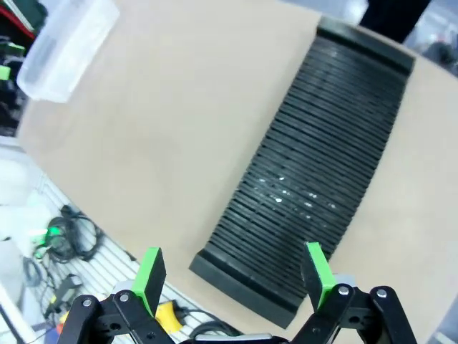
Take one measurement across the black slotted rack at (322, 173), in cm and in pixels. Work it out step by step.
Physical size ≈ 17.5 cm
Edge pixels: (260, 145), (362, 200)
Size in the image = sqrt((362 - 260)^2 + (200 - 145)^2) = 116 px
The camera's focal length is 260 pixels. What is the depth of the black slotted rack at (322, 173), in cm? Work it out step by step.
Depth = focal length * physical size / size in the image = 260 * 17.5 / 116 = 39.2 cm
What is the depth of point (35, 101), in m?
0.632
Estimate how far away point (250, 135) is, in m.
0.423
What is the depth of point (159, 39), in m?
0.505
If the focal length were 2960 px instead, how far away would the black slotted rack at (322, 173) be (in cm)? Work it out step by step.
Depth = focal length * physical size / size in the image = 2960 * 17.5 / 116 = 446.6 cm
